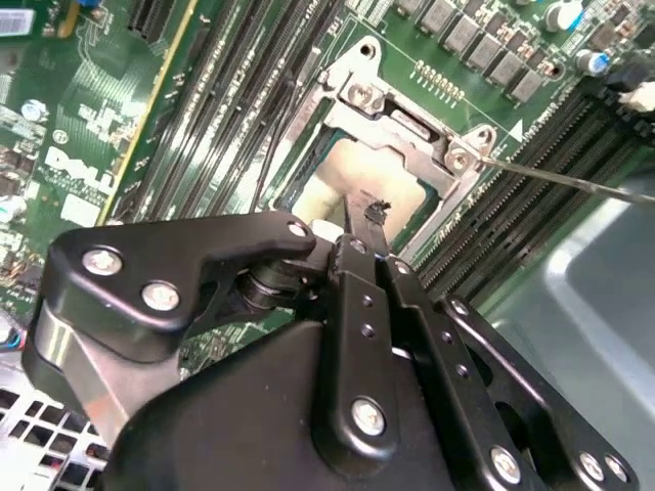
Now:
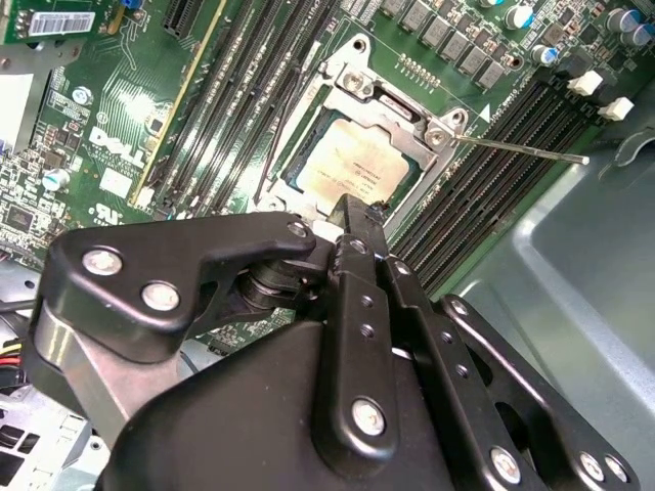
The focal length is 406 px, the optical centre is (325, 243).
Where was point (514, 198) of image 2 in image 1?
[547, 229]
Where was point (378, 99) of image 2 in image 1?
[389, 115]
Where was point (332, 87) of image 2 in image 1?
[334, 100]
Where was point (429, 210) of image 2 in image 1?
[447, 242]
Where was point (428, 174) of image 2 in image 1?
[447, 202]
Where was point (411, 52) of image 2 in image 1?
[431, 59]
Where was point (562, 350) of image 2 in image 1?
[618, 426]
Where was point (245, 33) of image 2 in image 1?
[228, 35]
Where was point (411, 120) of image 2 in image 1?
[429, 139]
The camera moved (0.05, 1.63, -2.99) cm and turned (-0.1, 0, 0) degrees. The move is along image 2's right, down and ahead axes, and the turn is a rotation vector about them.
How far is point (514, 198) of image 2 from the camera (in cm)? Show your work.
Same point in image 1: (547, 229)
Lens distortion: small
Without the rotation = (547, 229) rotated by (0.1, 0, 0) degrees = (547, 228)
Parallax in x = 547 - 514 = 33 px
Pixels from centre = 547 - 325 = 222 px
Depth = (focal length * move right - pixels from centre * move ahead) / parallax = (406 * 0.05 - 222 * (-2.99)) / 33 = (20.3 - (-663.78)) / 33 = 684.08 / 33 = 20.7 cm
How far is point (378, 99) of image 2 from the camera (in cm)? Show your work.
Same point in image 1: (389, 115)
Lens distortion: small
Without the rotation = (389, 115) rotated by (0.1, 0, 0) degrees = (389, 114)
Parallax in y = 114 - 99 = 15 px
Pixels from centre = 114 - 243 = -129 px
Depth = (focal length * move down - pixels from centre * move ahead) / parallax = (406 * 1.63 - (-129) * (-2.99)) / 15 = (661.78 - 385.71) / 15 = 276.07 / 15 = 18.4 cm
